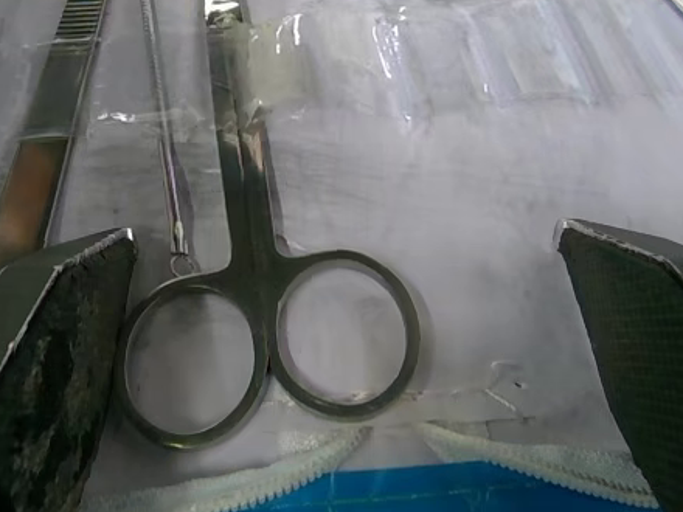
How much distance separates the camera from the thin probe at (157,123)? No need to be exact. Reply in plain English.

Approximately 11 centimetres.

Is the camera closer to the flat scalpel handle at (58,107) than to the spot at pixel (485,489)?

no

Along the viewing direction, how far away is the spot at pixel (306,50)? No need to be exact. Reply in plain English.

The camera is 13 centimetres from the spot at pixel (306,50).

Tell me the distance from the viewpoint to the spot at pixel (674,377). No need to be exact. Reply in plain English.

Roughly 8 centimetres from the viewpoint.

the depth at the spot at pixel (612,267)? No need to be exact. Reply in plain English.

About 9 centimetres from the camera.

